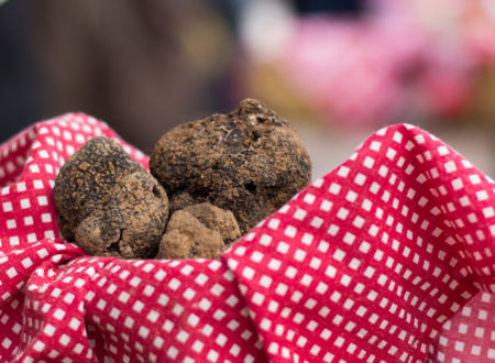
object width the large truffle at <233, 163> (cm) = 6
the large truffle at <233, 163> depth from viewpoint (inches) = 14
